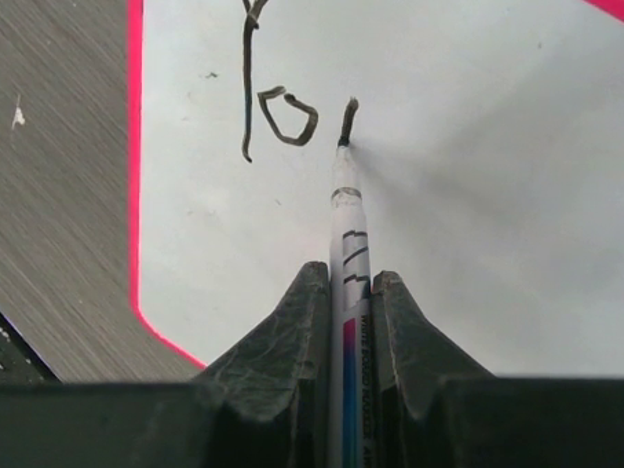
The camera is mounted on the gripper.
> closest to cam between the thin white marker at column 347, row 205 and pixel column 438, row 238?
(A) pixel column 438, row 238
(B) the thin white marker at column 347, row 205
B
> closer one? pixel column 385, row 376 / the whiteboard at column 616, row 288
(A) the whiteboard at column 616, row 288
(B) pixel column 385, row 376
B
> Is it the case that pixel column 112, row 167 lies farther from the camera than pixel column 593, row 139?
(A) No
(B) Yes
B
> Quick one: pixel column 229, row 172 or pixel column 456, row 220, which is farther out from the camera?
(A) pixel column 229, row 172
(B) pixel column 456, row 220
A
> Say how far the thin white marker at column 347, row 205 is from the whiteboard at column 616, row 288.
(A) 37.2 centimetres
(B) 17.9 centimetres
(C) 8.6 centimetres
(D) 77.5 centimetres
C
